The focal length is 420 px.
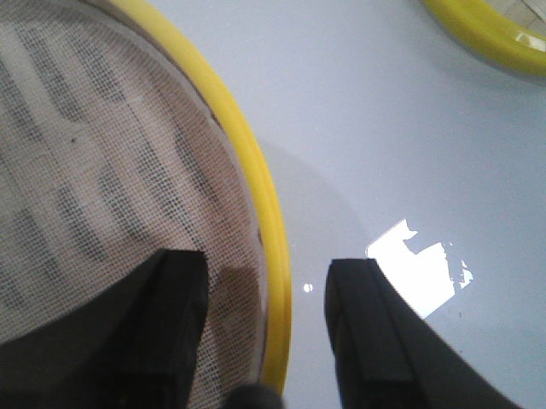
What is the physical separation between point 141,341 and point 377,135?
0.20 m

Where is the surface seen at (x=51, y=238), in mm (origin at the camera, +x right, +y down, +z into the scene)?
(-78, 18, 148)

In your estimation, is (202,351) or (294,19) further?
(294,19)

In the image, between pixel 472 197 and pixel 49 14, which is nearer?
pixel 49 14

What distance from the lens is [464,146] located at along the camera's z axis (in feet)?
0.84

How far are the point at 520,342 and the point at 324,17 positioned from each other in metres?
0.23

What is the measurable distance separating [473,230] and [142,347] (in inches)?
8.95

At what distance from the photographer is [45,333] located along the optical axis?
0.07 meters

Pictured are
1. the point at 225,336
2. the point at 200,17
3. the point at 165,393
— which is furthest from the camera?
the point at 200,17

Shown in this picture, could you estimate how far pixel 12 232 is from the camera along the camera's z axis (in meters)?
0.15

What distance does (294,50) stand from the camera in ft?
0.83

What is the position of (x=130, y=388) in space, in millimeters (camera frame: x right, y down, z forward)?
(-25, 36, 74)

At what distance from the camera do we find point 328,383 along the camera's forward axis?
0.793ft

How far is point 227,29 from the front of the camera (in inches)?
9.87

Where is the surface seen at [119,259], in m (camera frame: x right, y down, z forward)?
(-0.054, 0.026, 0.148)

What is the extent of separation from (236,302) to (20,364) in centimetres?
8.2

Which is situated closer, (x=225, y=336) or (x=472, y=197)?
(x=225, y=336)

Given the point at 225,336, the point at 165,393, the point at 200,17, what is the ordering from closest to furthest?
the point at 165,393, the point at 225,336, the point at 200,17

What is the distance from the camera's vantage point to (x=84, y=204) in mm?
149

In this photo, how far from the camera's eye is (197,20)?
0.25 m

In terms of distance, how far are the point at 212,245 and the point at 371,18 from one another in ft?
0.61

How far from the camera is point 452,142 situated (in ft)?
0.84

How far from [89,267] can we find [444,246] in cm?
19.7
